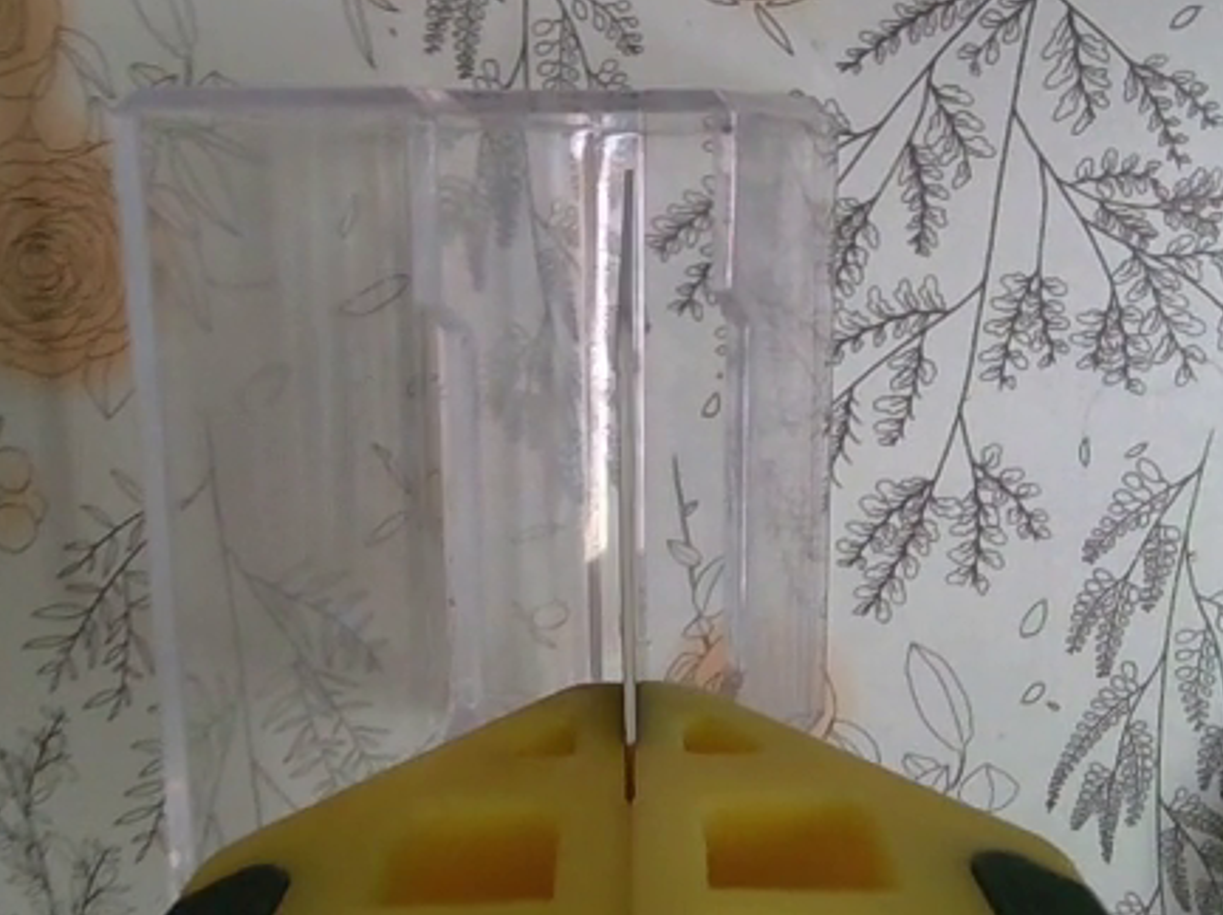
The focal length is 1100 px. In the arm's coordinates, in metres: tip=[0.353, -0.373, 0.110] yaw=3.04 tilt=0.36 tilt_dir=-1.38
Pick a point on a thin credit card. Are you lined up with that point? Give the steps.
Thin credit card: pixel (622, 419)
Where the gripper would land: (681, 488)
Offset right in the picture: about -0.008 m
Offset up in the picture: about 0.011 m
Picture right, in the arm's axes = (cos(yaw), sin(yaw)) = (cos(3.04), sin(3.04)) = (-0.995, 0.101)
Picture up, in the arm's axes = (-sin(yaw), cos(yaw)) = (-0.101, -0.995)
Move = offset right * picture right + offset up * picture up = -0.008 * (-0.995, 0.101) + 0.011 * (-0.101, -0.995) = (0.007, -0.012) m
Goal = tip + move = (0.353, -0.373) + (0.007, -0.012) = (0.360, -0.385) m
Distance to move = sqrt(0.007^2 + (-0.012)^2) = 0.014 m
Lined up (within 0.02 m)? 0.014 < 0.02, so yes
